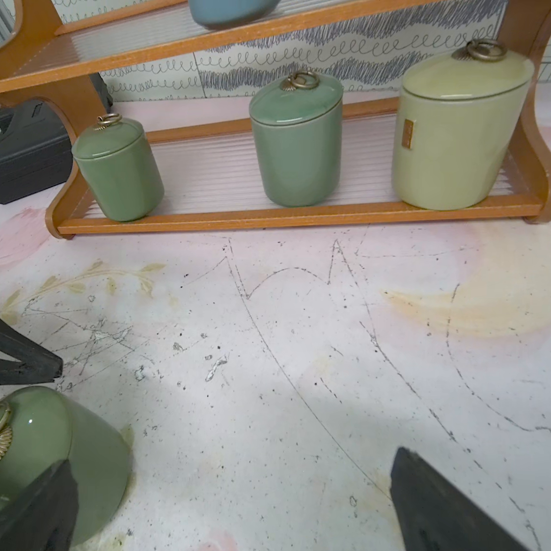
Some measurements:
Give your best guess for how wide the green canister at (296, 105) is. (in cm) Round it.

8

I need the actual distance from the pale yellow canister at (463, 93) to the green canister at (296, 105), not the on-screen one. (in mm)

112

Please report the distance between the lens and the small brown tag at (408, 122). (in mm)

247

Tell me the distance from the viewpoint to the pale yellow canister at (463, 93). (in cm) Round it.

22

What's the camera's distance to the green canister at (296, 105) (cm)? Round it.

26

